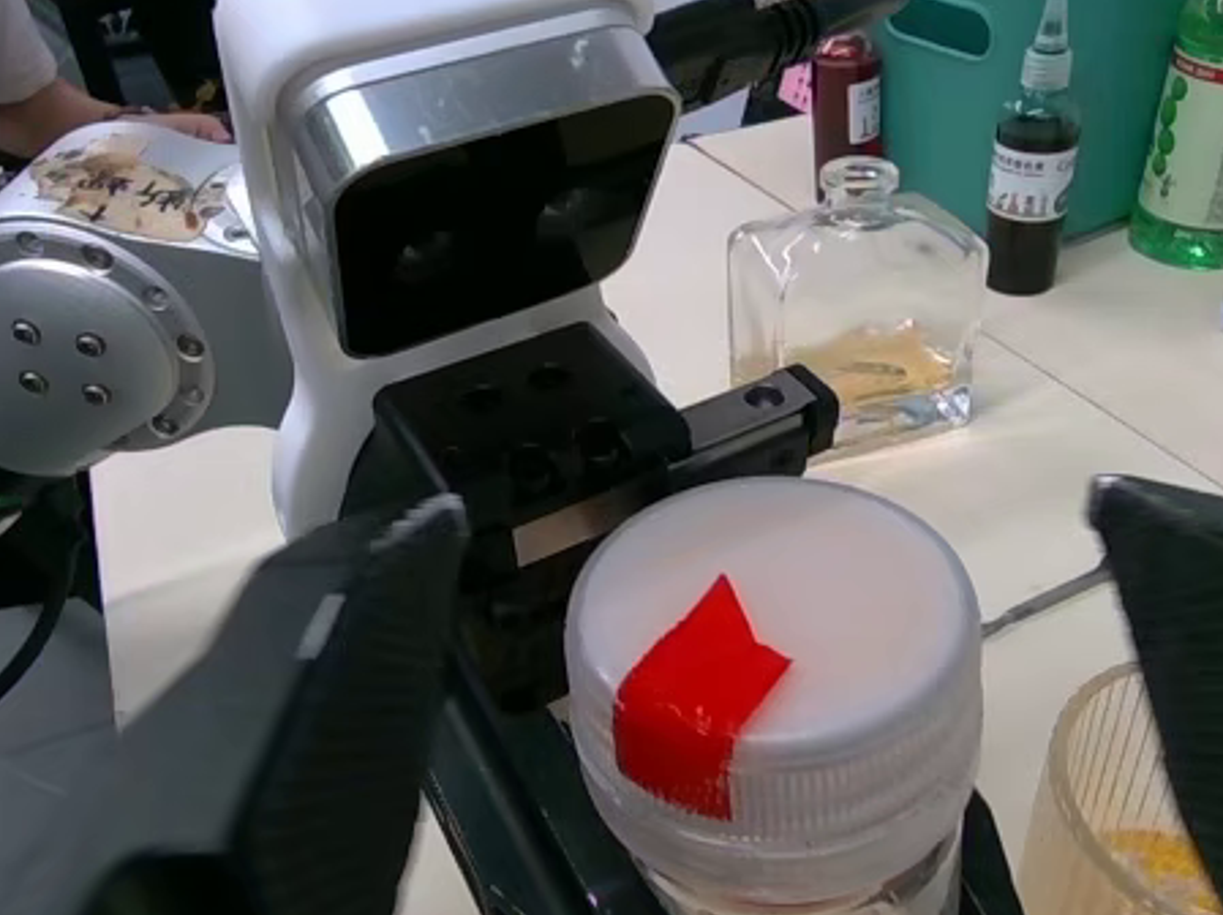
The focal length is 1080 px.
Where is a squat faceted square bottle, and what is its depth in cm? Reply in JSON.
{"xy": [859, 287], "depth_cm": 40.9}
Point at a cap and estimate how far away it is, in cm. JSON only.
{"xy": [774, 701], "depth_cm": 9.0}
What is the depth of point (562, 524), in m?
0.131
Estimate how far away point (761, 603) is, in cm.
10.1
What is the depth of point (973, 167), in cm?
56.2
